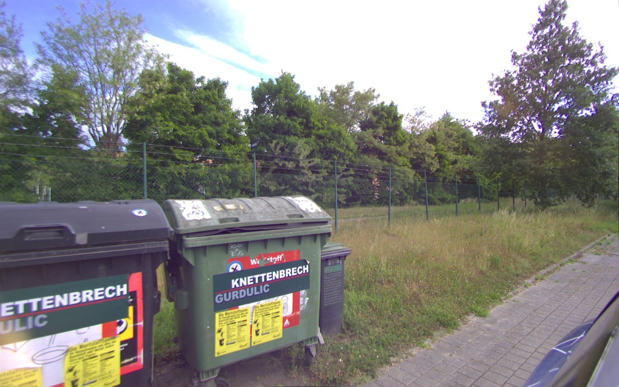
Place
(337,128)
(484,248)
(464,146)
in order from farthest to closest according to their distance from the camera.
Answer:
(464,146) > (337,128) > (484,248)

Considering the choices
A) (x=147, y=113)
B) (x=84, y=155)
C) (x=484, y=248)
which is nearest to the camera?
(x=484, y=248)

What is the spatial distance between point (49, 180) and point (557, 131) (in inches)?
1127

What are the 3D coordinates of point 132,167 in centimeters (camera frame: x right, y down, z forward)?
(-1032, -127, 1909)

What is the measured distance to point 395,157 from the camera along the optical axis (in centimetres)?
3026

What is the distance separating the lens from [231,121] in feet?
69.3

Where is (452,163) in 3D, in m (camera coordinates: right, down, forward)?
(20.24, -3.52, 44.00)

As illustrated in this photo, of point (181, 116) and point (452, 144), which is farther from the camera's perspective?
point (452, 144)

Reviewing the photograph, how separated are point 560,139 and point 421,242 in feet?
49.7

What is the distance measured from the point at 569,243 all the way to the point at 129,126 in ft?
70.8

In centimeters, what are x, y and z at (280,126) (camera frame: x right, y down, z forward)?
(-199, -477, 2506)

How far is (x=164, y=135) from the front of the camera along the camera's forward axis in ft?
65.5

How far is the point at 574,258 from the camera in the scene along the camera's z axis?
24.3 feet

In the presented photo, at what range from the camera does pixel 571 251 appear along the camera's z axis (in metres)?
7.96

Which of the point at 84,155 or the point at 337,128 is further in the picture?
the point at 337,128

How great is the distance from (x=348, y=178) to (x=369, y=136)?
15.9ft

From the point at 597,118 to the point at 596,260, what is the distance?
1465 cm

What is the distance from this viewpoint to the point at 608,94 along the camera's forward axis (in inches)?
694

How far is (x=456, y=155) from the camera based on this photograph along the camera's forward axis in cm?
3887

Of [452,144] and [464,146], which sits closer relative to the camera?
[452,144]

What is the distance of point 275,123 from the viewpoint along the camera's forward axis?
25.3 m

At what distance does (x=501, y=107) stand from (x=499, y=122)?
10.7ft

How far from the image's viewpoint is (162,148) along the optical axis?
1983cm
